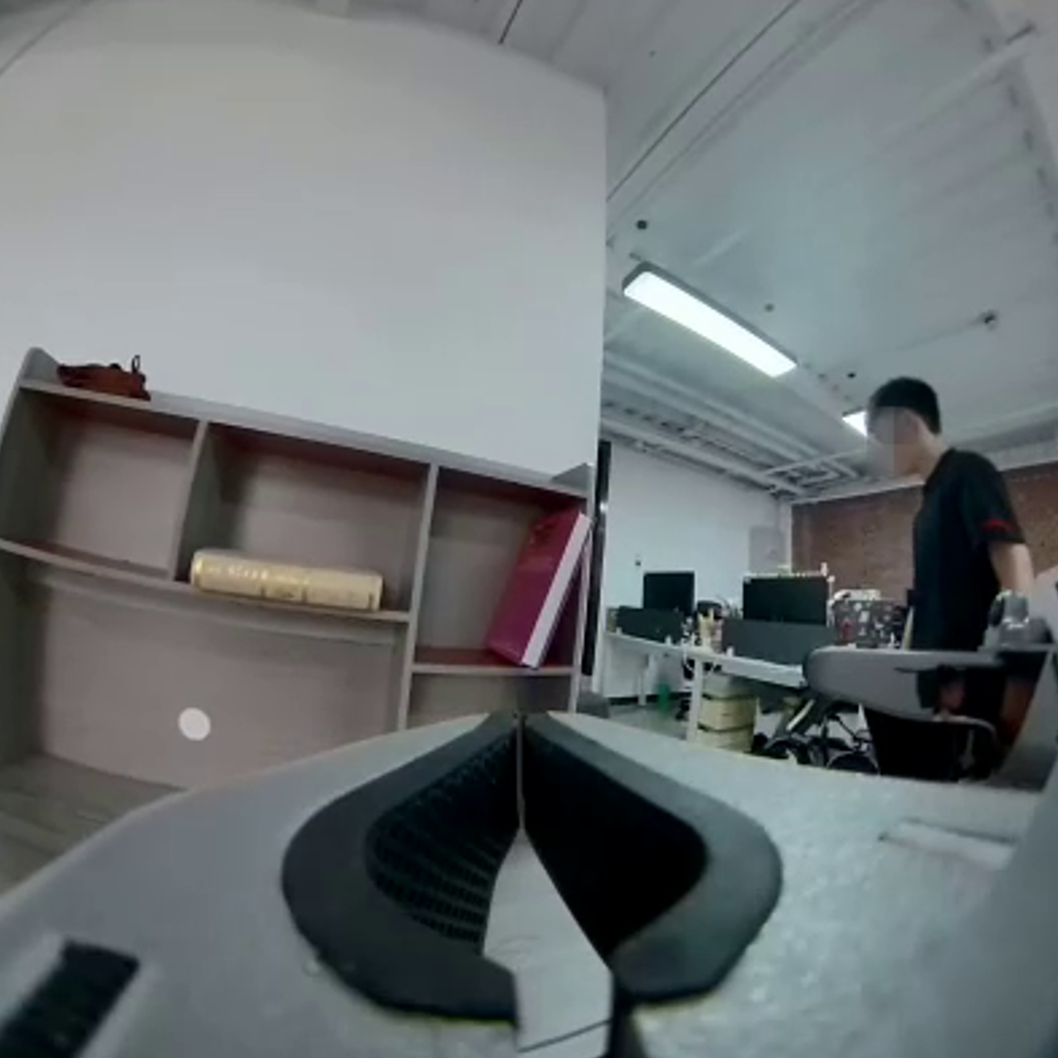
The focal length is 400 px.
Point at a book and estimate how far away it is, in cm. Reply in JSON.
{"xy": [539, 588], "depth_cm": 60.2}
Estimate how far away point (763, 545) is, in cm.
511.3
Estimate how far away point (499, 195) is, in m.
0.82
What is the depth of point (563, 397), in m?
0.81
